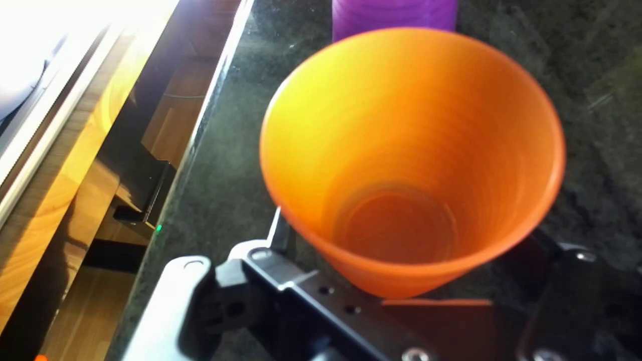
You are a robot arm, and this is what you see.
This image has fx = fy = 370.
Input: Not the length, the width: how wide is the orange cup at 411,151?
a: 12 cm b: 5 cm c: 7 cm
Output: c
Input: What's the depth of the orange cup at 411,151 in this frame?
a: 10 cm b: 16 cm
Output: b
